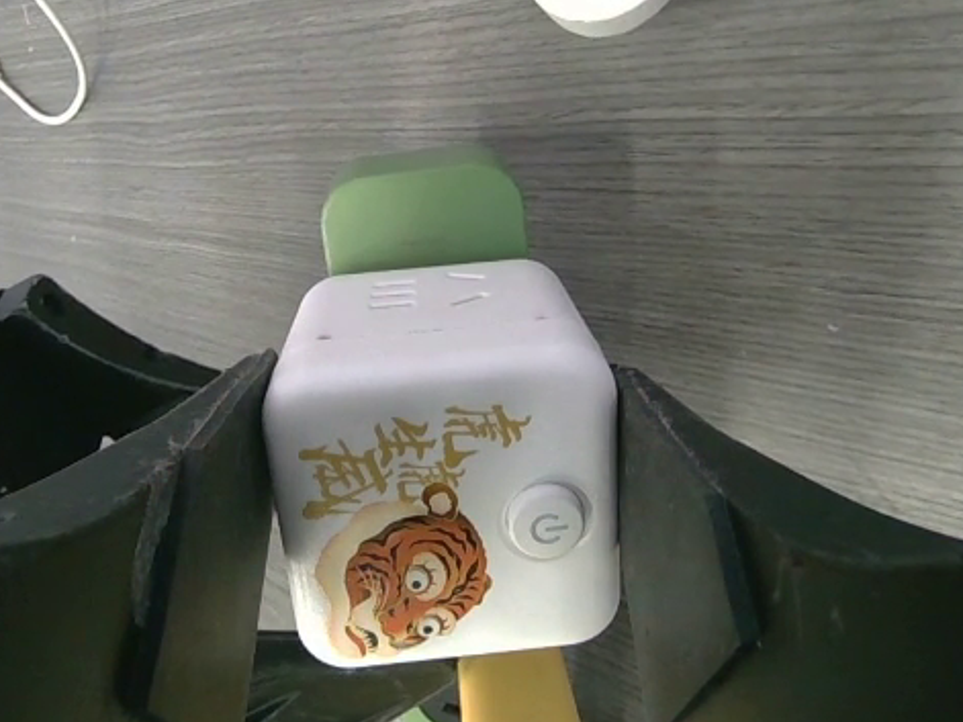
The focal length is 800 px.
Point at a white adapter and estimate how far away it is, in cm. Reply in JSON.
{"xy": [442, 403], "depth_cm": 12.3}
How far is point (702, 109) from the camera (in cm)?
19.7
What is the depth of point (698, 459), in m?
0.10
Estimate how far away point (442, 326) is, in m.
0.14
